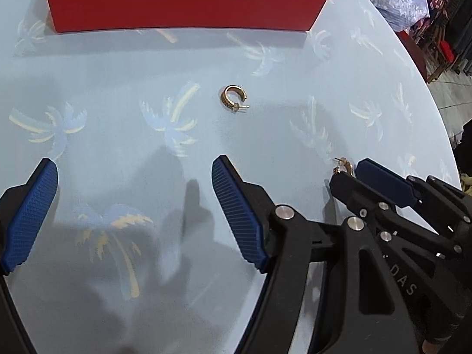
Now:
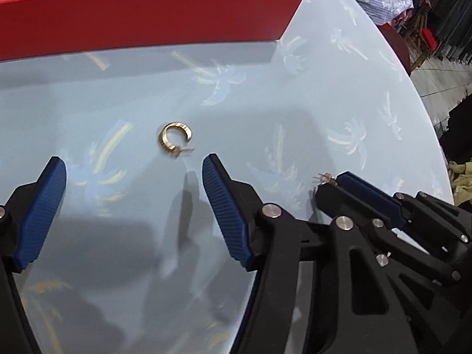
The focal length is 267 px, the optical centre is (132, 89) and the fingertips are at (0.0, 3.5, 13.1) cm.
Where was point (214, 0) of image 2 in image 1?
out of view
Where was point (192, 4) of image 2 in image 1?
out of view
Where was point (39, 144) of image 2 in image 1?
[122, 99]
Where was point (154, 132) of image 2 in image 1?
[217, 92]
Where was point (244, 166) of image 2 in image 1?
[287, 125]
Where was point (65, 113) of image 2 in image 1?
[144, 75]
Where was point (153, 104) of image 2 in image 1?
[214, 71]
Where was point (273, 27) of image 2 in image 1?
[304, 19]
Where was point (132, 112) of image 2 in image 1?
[198, 77]
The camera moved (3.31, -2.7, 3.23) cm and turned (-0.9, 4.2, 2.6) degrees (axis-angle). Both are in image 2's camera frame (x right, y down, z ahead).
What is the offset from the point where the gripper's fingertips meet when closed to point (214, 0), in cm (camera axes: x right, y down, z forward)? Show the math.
Match in image 1: out of view, so can't triangulate
Estimated depth ≈ 15.5 cm
Right of the camera ≈ 5.1 cm
Down from the camera ≈ -5.5 cm
Offset = (right, down, depth) - fingertips = (5.1, -5.5, 15.5) - (0.0, 3.5, 13.1) = (5.1, -9.0, 2.4) cm
Between the fingers? no
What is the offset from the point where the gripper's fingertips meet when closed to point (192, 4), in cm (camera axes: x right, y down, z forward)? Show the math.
Match in image 1: out of view, so can't triangulate
Estimated depth ≈ 15.6 cm
Right of the camera ≈ 3.7 cm
Down from the camera ≈ -5.2 cm
Offset = (right, down, depth) - fingertips = (3.7, -5.2, 15.6) - (0.0, 3.5, 13.1) = (3.7, -8.7, 2.5) cm
Between the fingers? no
